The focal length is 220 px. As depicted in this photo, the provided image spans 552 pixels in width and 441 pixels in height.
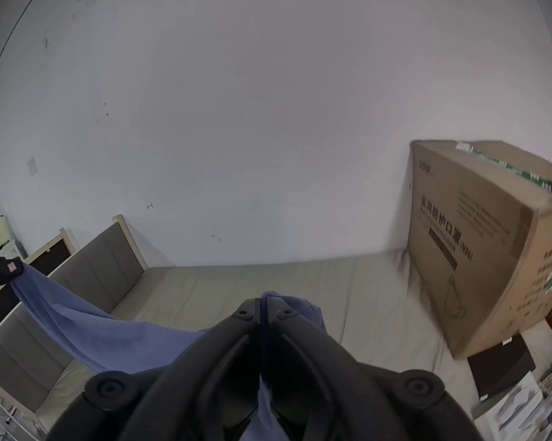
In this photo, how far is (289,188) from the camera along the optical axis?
874 millimetres

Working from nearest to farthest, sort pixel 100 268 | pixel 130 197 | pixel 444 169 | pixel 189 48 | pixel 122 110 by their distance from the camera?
pixel 444 169 → pixel 189 48 → pixel 122 110 → pixel 100 268 → pixel 130 197

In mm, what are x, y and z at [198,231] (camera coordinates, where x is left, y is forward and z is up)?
(389, 1037, -58)

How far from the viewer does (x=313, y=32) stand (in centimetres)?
56.9

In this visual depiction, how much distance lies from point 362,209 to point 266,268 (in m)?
0.517

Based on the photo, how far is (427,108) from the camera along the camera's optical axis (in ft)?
2.084

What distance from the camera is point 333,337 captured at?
62.6 centimetres

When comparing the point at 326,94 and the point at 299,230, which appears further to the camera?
the point at 299,230

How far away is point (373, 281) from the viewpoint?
803 mm

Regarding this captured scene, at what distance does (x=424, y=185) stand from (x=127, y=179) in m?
1.363

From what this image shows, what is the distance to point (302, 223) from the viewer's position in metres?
0.942

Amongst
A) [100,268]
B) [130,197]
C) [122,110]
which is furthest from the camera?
[130,197]

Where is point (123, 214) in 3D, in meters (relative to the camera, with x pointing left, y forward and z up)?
(0.896, 1.063, 0.030)

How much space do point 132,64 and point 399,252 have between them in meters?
1.519

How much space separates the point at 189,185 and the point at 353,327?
34.60 inches

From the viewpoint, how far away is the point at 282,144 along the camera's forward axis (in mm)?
793

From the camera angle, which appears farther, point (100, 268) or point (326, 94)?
point (100, 268)

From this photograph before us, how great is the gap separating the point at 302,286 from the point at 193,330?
0.473m

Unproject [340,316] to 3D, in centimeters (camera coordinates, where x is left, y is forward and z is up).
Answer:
(-22.9, 69.5, -33.8)

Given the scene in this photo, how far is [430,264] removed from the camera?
67.3 centimetres

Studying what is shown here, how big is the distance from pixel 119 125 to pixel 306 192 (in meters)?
0.960

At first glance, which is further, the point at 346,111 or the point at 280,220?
the point at 280,220

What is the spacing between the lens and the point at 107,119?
2.621 feet
